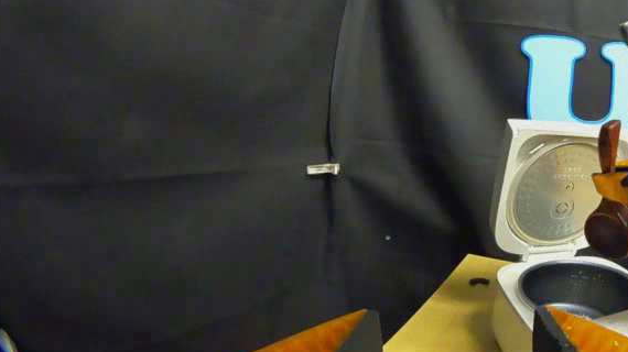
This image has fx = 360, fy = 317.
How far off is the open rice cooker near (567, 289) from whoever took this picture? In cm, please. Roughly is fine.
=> 47
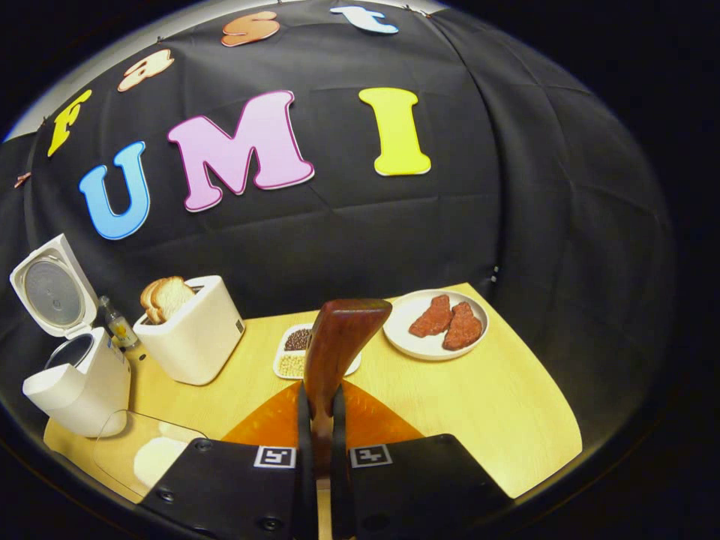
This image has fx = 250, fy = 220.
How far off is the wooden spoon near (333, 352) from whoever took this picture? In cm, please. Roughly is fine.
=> 9
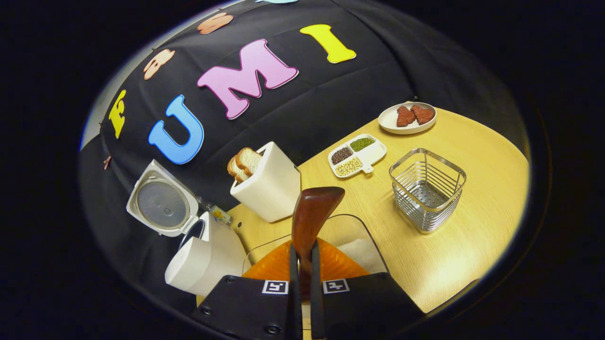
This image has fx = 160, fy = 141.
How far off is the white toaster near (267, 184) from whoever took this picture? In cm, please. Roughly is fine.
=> 34
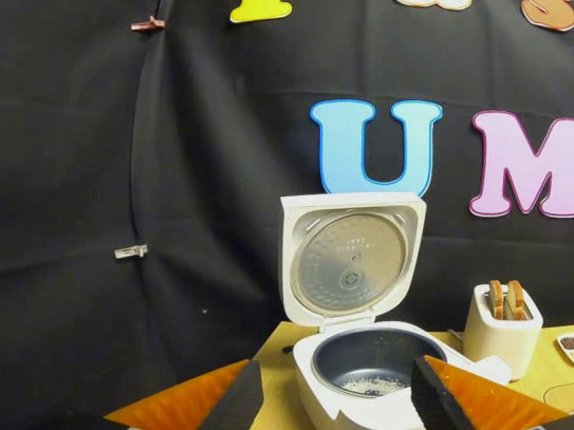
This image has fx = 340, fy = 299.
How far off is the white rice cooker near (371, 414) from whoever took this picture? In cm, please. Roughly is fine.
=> 30
